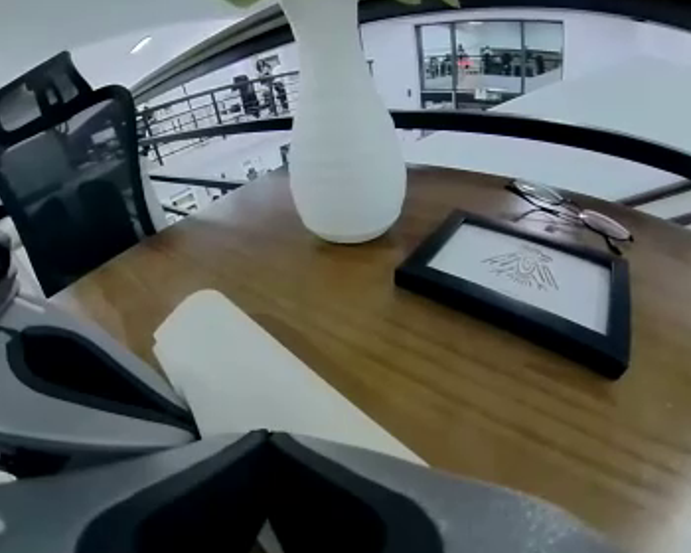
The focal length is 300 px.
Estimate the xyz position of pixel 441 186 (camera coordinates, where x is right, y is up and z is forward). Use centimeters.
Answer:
(11.6, 10.6, 35.6)

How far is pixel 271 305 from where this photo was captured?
212 mm

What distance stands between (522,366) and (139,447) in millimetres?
190

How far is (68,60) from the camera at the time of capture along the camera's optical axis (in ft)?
1.501

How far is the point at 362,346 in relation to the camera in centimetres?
17.8

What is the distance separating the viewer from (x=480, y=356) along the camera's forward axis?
0.546 ft

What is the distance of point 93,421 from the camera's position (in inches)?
2.95

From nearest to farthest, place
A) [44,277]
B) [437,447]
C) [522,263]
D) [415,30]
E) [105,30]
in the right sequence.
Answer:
1. [437,447]
2. [522,263]
3. [44,277]
4. [105,30]
5. [415,30]

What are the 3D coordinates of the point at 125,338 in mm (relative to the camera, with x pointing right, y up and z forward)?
(-172, -50, 190)

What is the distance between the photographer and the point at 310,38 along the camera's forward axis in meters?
0.183

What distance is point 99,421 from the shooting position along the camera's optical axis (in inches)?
3.03

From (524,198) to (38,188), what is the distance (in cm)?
105.2

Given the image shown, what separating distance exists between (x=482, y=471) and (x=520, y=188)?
0.270 metres

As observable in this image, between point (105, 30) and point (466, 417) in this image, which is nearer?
point (466, 417)

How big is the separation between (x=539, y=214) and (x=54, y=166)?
3.371 feet

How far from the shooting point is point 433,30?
4443mm

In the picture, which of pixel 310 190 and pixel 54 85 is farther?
pixel 54 85

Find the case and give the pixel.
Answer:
[239, 368]
